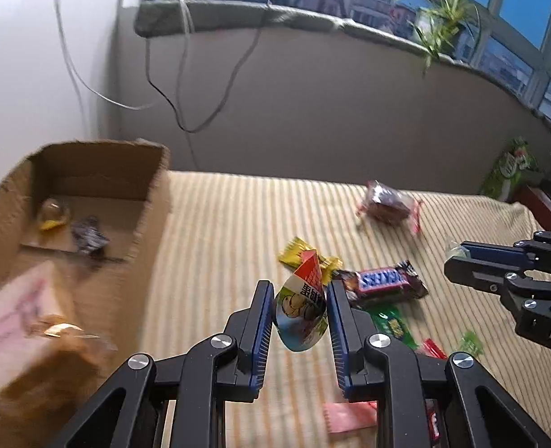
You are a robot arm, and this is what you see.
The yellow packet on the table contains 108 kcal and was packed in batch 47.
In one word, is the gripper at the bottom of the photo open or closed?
Open

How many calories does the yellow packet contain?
108 kcal

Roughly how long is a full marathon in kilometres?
About 42 km

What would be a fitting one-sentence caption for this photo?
A black robot gripper reaches towards small, colourful wrapped packets on a striped table.

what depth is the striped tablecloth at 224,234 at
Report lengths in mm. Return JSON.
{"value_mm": 246}

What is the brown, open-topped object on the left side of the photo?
A cardboard box

